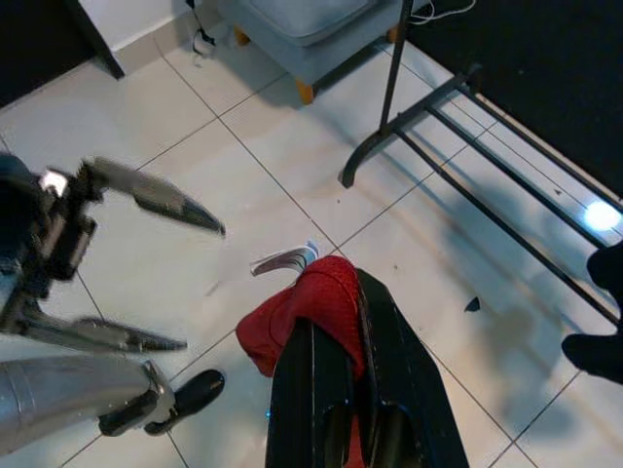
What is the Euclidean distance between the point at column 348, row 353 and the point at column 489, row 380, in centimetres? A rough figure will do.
Roughly 88 cm.

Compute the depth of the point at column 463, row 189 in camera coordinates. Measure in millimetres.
That's 877 mm.

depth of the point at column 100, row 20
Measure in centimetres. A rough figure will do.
Close to 106 cm.

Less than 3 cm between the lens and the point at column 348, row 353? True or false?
false

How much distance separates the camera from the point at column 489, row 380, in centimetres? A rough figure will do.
About 82 cm from the camera.

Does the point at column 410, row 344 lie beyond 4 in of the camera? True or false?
false

